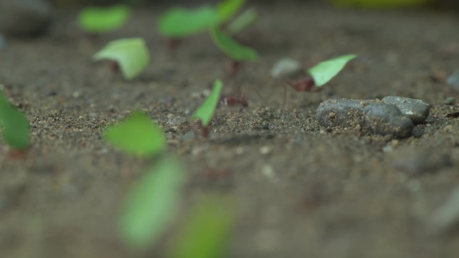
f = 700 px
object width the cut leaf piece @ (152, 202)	8 mm
